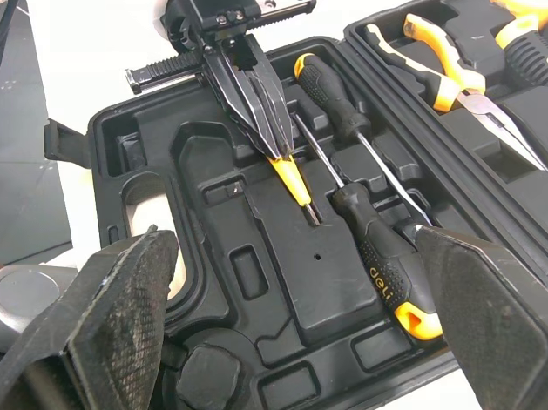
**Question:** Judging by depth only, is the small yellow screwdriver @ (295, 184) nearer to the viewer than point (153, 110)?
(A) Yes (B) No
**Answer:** (A)

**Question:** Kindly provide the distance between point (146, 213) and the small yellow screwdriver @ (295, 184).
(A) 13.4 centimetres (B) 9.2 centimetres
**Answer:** (B)

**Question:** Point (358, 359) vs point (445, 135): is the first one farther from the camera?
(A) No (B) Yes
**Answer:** (A)

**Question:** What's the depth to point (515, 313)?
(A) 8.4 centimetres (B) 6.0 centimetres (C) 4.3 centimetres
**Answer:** (B)

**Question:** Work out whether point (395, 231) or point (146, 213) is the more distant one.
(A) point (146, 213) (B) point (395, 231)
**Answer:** (A)

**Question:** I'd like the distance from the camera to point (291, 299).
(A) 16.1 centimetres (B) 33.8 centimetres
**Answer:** (A)

